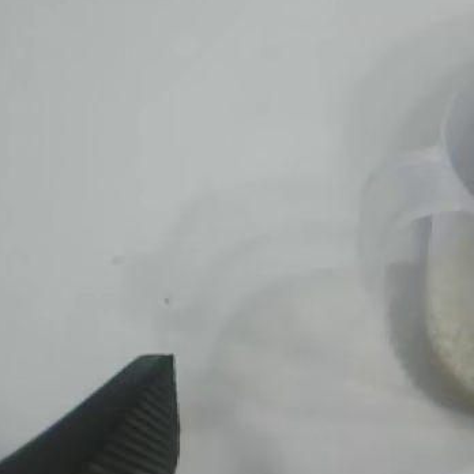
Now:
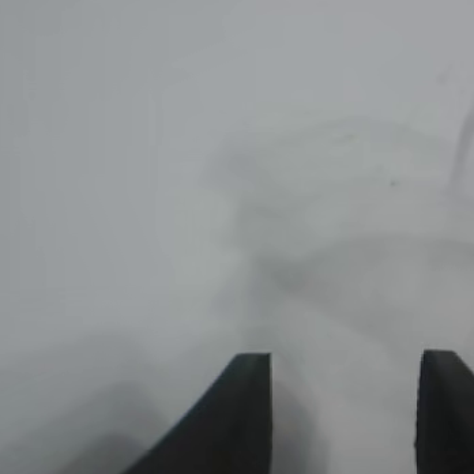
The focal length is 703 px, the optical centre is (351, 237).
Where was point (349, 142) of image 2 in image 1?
[127, 265]
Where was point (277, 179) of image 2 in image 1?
[56, 319]
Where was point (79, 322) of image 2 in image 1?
out of view
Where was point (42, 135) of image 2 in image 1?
out of view
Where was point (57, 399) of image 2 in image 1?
out of view
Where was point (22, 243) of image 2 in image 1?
out of view
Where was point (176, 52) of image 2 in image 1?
out of view
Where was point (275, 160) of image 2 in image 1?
[52, 299]
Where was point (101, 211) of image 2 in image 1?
out of view
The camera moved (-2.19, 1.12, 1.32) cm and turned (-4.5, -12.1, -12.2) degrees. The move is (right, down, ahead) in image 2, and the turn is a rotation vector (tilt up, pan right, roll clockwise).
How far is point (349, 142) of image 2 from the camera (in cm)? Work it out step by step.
Same point in image 1: (127, 265)
Lens distortion: small
Corrected for the turn = (127, 265) rotated by (4.5, 12.1, 12.2) degrees = (286, 179)
Disparity in x = 286 - 349 = -63 px
Pixels from centre = 286 - 351 = -65 px
Depth = (focal length * move right - pixels from centre * move ahead) / disparity = (703 * (-2.19) - (-65) * 1.32) / (-63) = (-1539.57 - (-85.8)) / (-63) = -1453.77 / (-63) = 23.1 cm
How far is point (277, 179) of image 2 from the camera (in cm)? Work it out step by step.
Same point in image 1: (56, 319)
Lens distortion: small
Corrected for the turn = (56, 319) rotated by (4.5, 12.1, 12.2) degrees = (214, 216)
Disparity in x = 214 - 277 = -63 px
Pixels from centre = 214 - 351 = -137 px
Depth = (focal length * move right - pixels from centre * move ahead) / disparity = (703 * (-2.19) - (-137) * 1.32) / (-63) = (-1539.57 - (-180.84)) / (-63) = -1358.73 / (-63) = 21.6 cm
